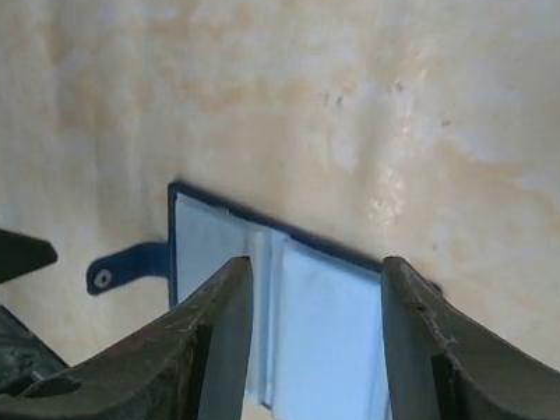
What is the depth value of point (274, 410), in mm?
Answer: 303 millimeters
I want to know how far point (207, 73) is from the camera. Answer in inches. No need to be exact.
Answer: 11 inches
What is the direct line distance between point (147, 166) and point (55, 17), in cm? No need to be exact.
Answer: 11 centimeters
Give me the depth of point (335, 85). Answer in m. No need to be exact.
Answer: 0.24 meters
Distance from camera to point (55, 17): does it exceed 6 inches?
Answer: yes
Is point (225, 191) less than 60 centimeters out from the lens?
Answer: yes
